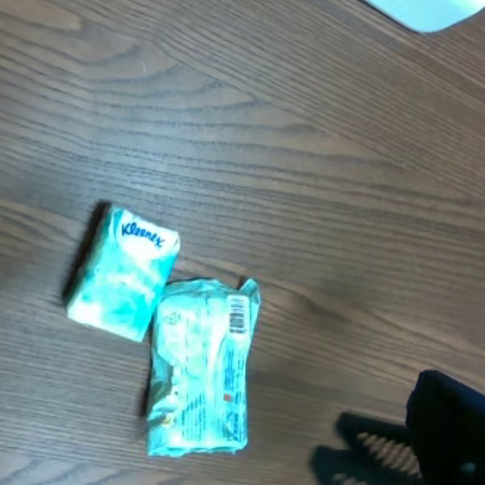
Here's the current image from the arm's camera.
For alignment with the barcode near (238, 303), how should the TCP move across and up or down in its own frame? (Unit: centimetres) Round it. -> 4 right / 13 down
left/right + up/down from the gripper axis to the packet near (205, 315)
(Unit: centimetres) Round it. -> 2 right / 13 down
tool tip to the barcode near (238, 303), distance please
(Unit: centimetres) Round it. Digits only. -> 24
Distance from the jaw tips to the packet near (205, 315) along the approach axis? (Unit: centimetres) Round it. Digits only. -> 19
